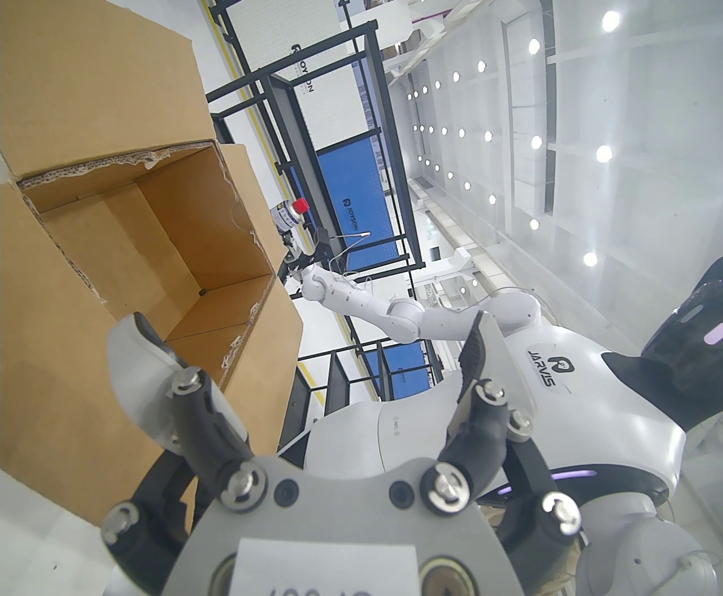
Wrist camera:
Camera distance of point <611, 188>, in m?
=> 3.559 m
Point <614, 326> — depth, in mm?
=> 4097 mm
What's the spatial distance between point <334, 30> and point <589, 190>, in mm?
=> 4164 mm
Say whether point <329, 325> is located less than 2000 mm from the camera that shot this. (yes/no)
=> no
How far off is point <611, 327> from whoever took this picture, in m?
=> 4.088 m
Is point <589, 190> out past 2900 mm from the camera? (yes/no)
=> yes
